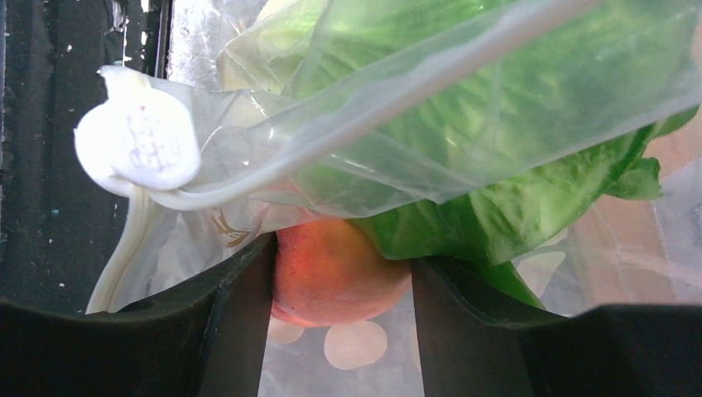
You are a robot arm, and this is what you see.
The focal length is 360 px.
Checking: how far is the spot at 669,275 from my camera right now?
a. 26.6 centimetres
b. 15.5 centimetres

a. 26.6 centimetres

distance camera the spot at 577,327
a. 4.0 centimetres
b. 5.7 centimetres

a. 4.0 centimetres

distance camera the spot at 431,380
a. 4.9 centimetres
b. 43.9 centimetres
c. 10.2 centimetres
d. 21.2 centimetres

c. 10.2 centimetres

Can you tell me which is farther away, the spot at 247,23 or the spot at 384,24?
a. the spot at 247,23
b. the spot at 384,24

a. the spot at 247,23

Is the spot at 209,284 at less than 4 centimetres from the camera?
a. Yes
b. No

b. No

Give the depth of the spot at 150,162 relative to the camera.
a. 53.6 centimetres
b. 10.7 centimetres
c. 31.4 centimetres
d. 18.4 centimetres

b. 10.7 centimetres

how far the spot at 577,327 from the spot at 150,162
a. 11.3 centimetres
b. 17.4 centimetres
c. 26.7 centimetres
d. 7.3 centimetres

a. 11.3 centimetres

